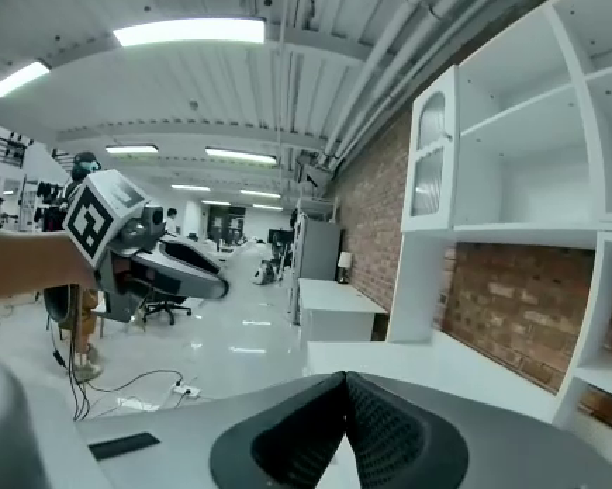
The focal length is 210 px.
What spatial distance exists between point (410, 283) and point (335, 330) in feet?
2.38

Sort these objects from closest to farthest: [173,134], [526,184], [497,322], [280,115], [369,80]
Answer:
[526,184], [497,322], [369,80], [280,115], [173,134]

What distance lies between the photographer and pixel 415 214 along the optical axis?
0.77 m

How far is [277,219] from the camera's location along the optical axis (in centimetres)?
498.0

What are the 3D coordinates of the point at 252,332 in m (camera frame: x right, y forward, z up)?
(-0.678, 2.467, -1.046)

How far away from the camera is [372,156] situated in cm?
216.4

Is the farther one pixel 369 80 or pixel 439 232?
pixel 369 80

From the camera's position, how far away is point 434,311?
2.793ft

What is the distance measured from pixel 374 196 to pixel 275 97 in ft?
5.50

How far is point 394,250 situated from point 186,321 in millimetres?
2648

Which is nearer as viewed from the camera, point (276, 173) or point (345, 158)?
point (345, 158)

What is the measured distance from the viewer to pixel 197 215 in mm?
5000

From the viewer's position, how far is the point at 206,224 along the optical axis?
497.6 centimetres

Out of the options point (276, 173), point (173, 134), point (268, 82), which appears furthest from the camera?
point (276, 173)

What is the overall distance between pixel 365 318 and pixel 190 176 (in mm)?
5210

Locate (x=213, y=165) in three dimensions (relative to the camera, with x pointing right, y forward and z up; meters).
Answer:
(-2.064, 4.606, 1.755)

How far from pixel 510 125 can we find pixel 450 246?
2.078ft

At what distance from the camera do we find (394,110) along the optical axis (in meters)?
1.72

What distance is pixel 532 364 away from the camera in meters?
0.37

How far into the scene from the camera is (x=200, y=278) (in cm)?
22.5

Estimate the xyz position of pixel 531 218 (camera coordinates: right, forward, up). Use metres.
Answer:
(0.696, 0.447, 0.112)

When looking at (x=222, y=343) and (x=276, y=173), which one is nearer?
(x=222, y=343)

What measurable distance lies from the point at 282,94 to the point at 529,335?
290.2cm
